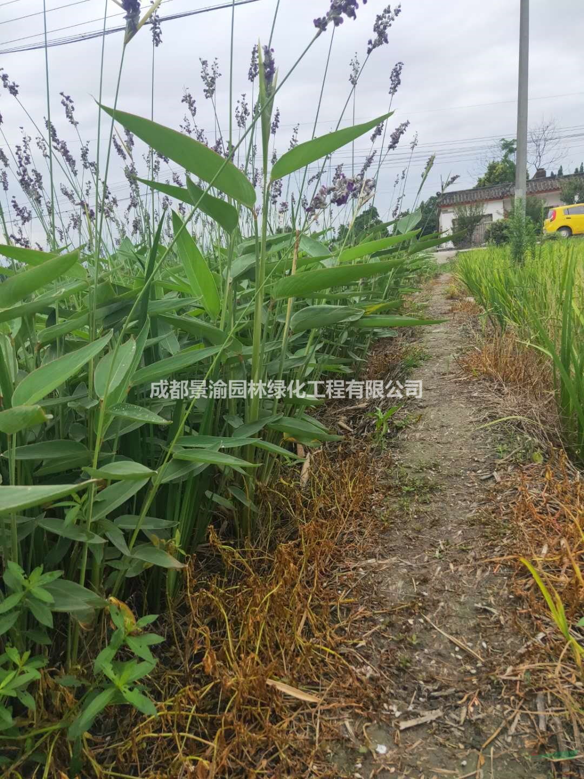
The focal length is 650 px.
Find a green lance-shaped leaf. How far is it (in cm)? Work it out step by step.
Position in the image: (190, 155)
Edge pixels: (103, 105), (254, 196)
Size in the image = √((254 − 103)² + (196 − 105)²) = 176 px
Real size ≈ 35.0 cm
Depth = focal length × real size / size in the image = 650 × 35.0 / 176 = 129.3 cm
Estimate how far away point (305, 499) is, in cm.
181.2
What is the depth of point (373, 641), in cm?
143.4
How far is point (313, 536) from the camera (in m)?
1.639
